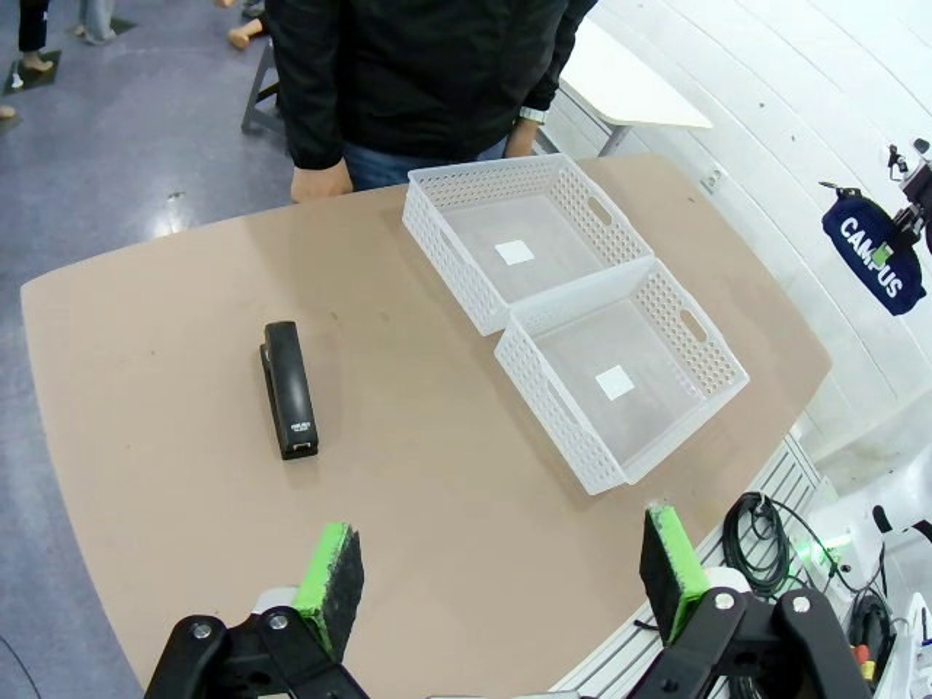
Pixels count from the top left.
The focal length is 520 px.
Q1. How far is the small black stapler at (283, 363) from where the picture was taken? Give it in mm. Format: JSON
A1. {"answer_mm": 427}

